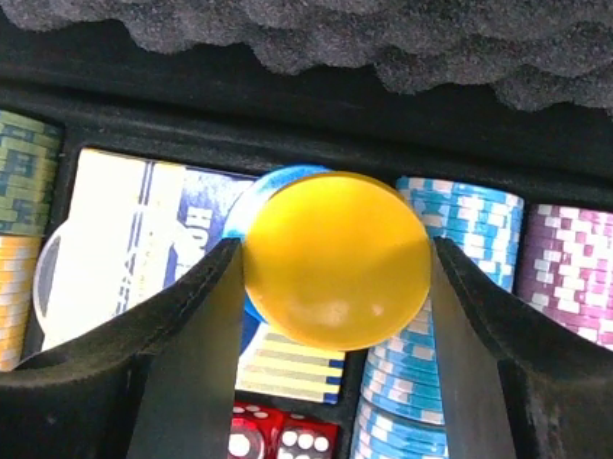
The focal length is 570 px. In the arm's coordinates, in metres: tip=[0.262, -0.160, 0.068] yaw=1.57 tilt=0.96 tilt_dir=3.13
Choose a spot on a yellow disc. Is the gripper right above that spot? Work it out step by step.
Yellow disc: at (336, 249)
Where the gripper would land: (341, 254)
Error right in the image ≈ -0.001 m
Error up in the image ≈ 0.002 m
Image right, in the arm's axes = (cos(yaw), sin(yaw)) = (cos(1.57), sin(1.57)) = (0.001, 1.000)
Image up, in the arm's axes = (-sin(yaw), cos(yaw)) = (-1.000, 0.001)
Move = error right × image right + error up × image up = -0.001 × (0.001, 1.000) + 0.002 × (-1.000, 0.001) = (-0.002, -0.001) m
Goal = tip + move = (0.262, -0.160) + (-0.002, -0.001) = (0.260, -0.161) m
Length of the move = √((-0.002)² + (-0.001)²) = 0.002 m
Lined up (within 0.02 m)? 0.002 < 0.02, so yes
